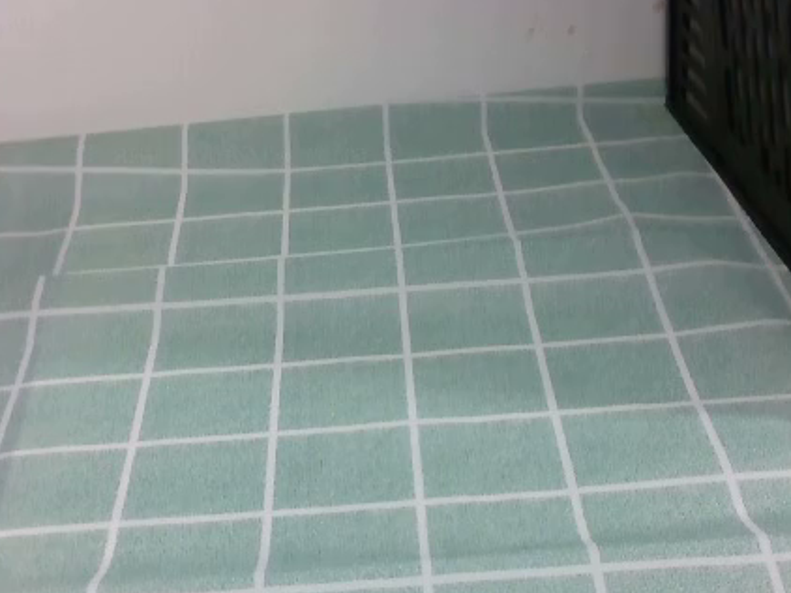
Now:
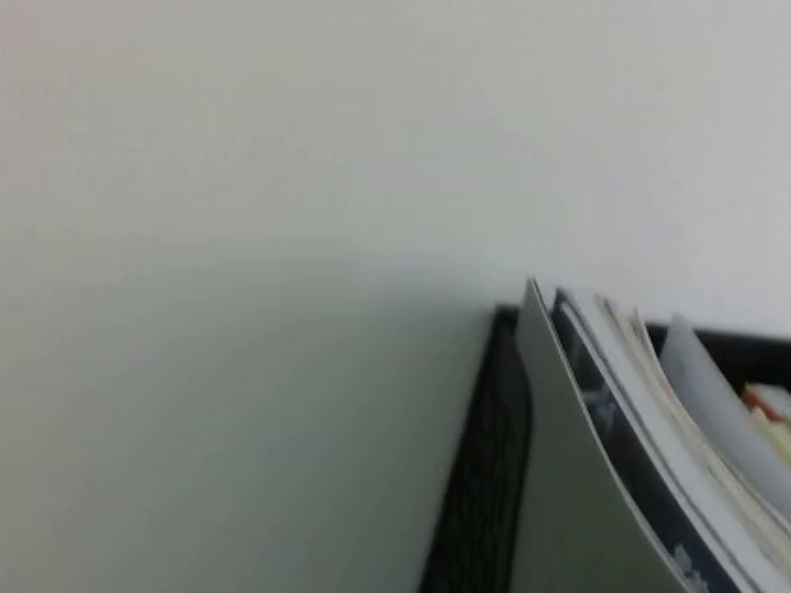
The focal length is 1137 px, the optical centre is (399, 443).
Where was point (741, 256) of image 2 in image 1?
out of view
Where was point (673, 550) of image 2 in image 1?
out of view
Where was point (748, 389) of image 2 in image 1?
out of view
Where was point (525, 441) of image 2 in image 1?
out of view
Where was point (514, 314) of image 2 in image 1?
out of view
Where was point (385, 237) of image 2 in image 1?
out of view
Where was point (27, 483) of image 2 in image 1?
out of view
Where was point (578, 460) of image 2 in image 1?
out of view
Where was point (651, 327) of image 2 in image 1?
out of view
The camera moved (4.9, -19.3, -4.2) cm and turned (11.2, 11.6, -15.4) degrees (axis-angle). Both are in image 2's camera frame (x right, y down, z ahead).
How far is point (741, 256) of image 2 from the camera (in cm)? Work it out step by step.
Same point in image 1: out of view, so can't triangulate
Depth by eye ≈ 53.7 cm
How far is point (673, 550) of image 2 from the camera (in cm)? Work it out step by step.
Same point in image 1: out of view, so can't triangulate
Depth by eye ≈ 35.1 cm
